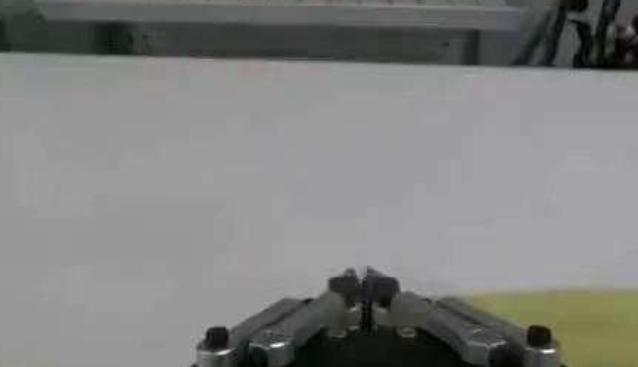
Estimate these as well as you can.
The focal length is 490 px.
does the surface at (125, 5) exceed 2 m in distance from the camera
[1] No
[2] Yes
[1]
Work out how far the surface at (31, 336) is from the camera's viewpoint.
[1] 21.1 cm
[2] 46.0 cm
[1]
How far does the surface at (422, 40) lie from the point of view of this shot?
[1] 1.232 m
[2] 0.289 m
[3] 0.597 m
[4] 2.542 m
[1]
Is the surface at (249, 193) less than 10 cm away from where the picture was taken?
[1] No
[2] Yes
[1]
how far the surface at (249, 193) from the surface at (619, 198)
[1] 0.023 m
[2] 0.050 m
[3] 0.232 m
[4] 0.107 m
[3]
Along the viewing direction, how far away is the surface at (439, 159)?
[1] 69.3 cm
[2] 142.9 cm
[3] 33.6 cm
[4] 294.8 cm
[3]
